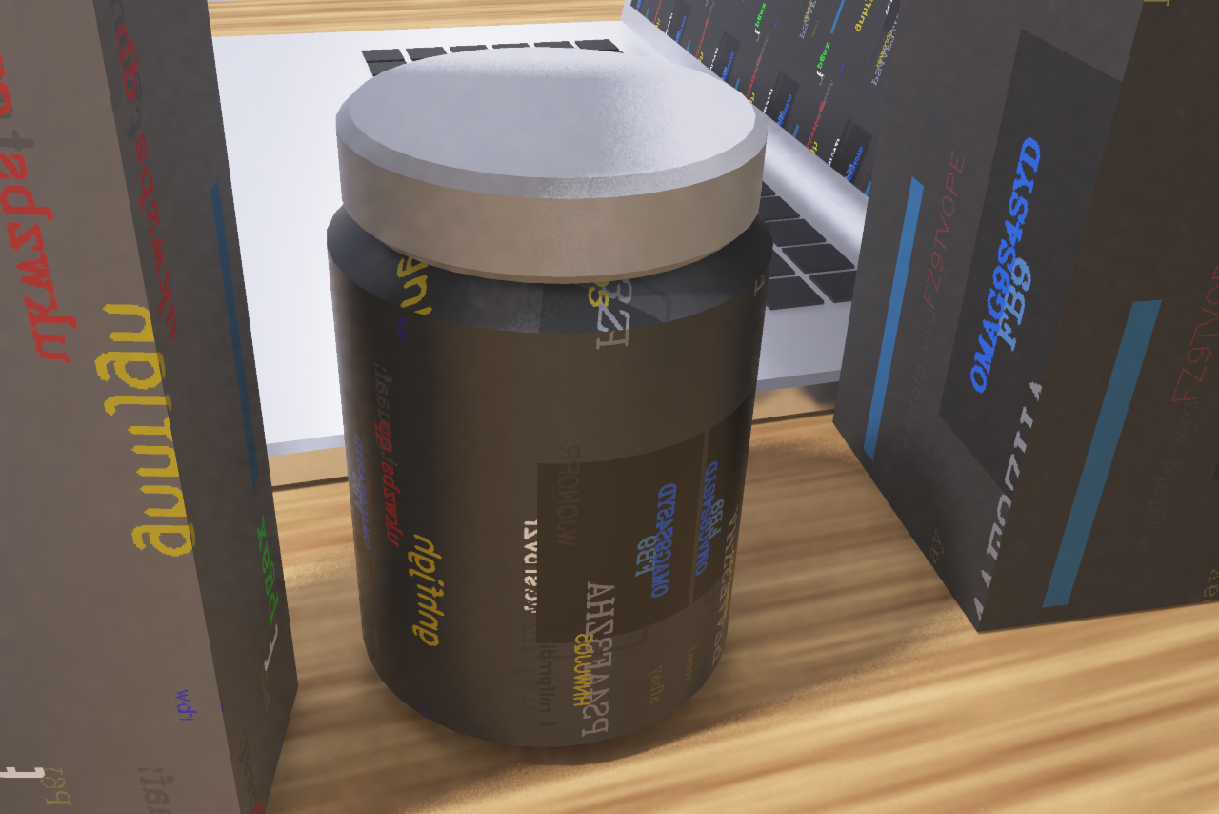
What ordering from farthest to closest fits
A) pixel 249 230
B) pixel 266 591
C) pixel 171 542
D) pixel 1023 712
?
pixel 249 230 > pixel 1023 712 > pixel 266 591 > pixel 171 542

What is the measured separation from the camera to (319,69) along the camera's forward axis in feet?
1.64

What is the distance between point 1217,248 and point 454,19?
1.591ft

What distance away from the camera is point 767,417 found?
302 millimetres

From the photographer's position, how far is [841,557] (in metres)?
0.26

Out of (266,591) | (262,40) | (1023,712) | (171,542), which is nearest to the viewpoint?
(171,542)

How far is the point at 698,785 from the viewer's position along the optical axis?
0.20 meters

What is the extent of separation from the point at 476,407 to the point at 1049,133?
0.351ft

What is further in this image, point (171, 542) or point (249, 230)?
point (249, 230)

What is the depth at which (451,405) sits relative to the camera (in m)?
0.17

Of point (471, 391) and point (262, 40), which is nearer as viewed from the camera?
point (471, 391)

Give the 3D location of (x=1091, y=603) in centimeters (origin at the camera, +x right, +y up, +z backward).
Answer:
(9.6, -3.9, -24.3)

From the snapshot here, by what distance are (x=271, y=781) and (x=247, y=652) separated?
31 millimetres

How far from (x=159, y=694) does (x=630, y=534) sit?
0.07 meters

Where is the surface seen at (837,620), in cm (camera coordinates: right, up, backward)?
(4.5, -4.3, -24.2)

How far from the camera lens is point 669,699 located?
20.9 cm

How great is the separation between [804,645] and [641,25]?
39.4 cm

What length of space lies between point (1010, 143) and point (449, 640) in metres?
0.13

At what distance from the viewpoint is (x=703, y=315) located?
0.17 metres

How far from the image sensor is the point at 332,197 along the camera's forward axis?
0.39 m

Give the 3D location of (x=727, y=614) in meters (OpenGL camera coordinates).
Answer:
(0.021, -0.038, -0.220)

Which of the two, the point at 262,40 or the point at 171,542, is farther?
the point at 262,40

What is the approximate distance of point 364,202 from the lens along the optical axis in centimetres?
16.8
